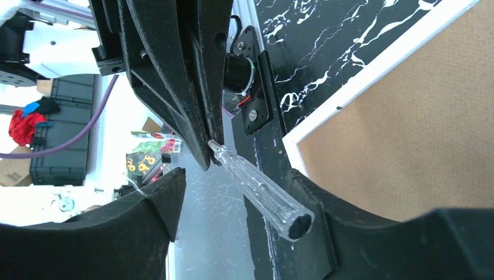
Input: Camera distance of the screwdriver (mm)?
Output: 80 mm
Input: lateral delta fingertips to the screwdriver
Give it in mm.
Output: Right: 21 mm
